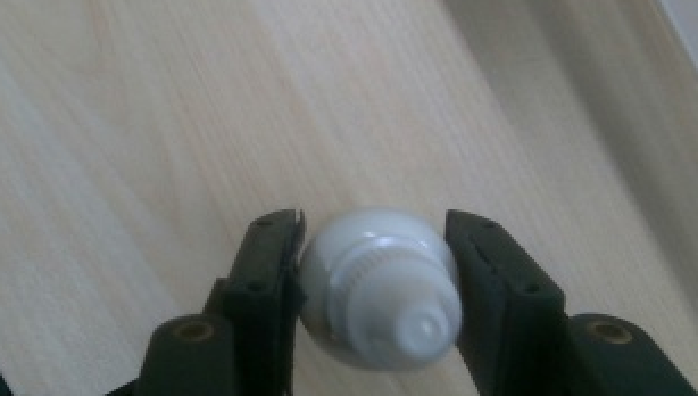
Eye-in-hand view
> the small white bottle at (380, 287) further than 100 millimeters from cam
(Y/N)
N
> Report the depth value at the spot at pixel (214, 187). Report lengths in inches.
5.3
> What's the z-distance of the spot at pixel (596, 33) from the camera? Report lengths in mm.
149
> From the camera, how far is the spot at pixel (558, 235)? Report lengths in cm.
14.7
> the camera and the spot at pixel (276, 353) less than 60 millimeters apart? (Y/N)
N
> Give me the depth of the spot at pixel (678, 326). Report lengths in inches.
5.9
